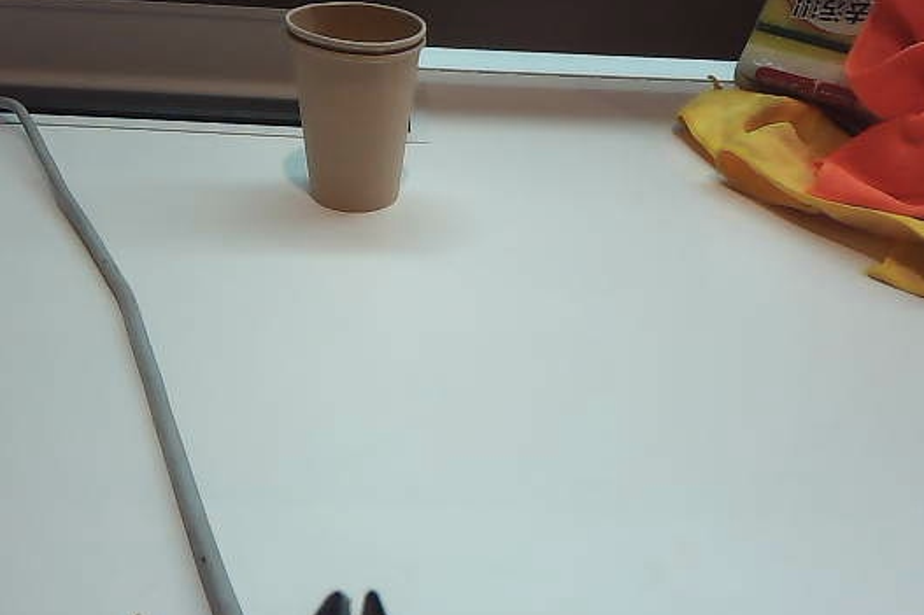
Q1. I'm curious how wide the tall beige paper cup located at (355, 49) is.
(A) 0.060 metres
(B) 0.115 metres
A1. A

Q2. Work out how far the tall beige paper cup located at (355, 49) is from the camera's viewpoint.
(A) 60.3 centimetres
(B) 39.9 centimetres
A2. B

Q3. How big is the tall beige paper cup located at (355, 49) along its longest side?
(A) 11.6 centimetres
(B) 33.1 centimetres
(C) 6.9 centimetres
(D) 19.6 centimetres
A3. A

